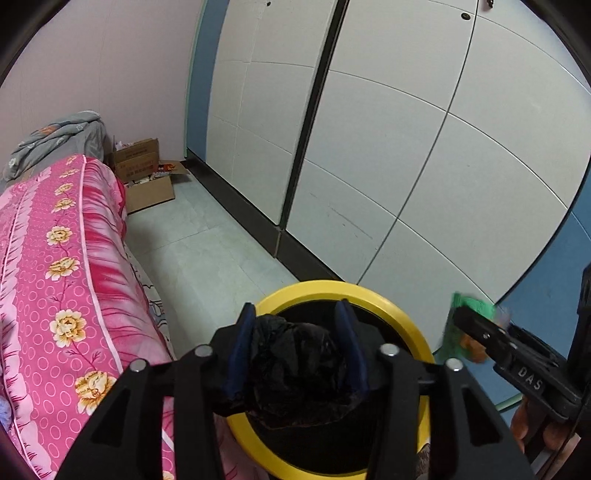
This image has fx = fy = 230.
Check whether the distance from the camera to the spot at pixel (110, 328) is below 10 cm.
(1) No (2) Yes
1
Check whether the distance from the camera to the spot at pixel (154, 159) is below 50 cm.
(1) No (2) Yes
1
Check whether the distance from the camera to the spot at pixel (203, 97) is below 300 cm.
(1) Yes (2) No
1
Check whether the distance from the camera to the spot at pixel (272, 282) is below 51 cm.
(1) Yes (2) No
2
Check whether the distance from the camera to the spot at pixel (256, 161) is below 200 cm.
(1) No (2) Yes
2
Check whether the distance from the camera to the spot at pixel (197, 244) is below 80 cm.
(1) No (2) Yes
1
